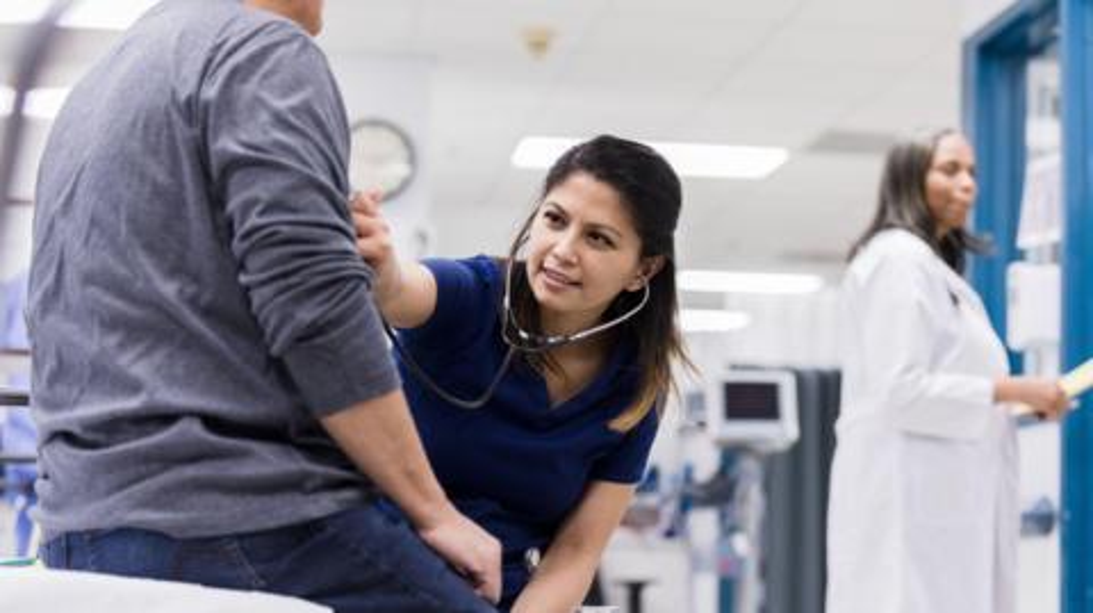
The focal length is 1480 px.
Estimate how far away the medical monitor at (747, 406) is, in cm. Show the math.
Edge pixels: (707, 410), (798, 410)
Physical size ~ 25.7 cm
Apparent size = 798 - 707 = 91 px
Distance from the camera = focal length * physical size / apparent size = 1480 * 25.7 / 91 = 418.0 cm
